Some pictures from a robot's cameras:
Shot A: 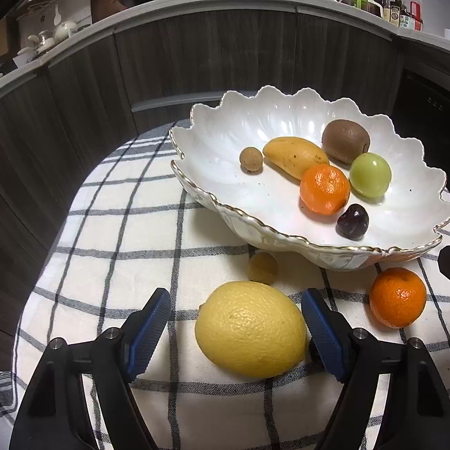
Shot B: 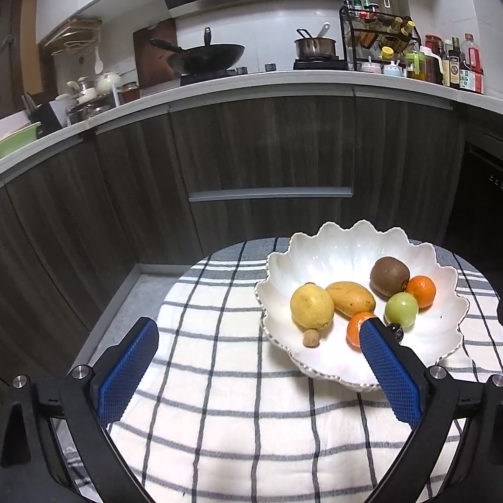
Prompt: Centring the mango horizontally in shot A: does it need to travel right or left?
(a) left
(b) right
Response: (a)

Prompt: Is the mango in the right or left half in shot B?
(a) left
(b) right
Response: (b)

